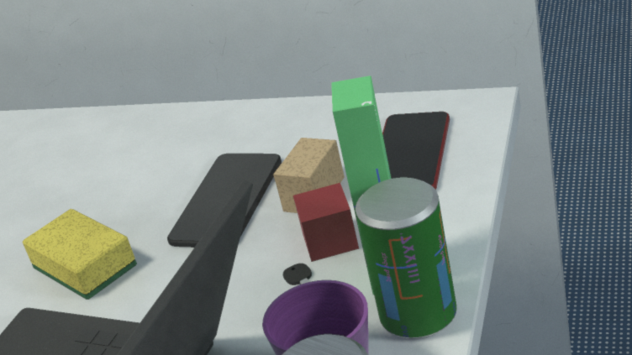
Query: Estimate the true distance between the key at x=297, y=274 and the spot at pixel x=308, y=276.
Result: 1.1 cm
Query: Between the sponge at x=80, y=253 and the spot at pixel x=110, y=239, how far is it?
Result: 3.1 cm
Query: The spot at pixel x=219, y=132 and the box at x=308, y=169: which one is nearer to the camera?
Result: The box at x=308, y=169
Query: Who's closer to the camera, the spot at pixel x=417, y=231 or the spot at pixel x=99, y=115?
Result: The spot at pixel x=417, y=231
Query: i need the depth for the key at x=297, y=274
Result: 102.3 cm
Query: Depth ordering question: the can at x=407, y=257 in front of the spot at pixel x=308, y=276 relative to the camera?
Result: Yes
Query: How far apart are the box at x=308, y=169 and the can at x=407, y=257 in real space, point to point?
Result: 23.3 cm
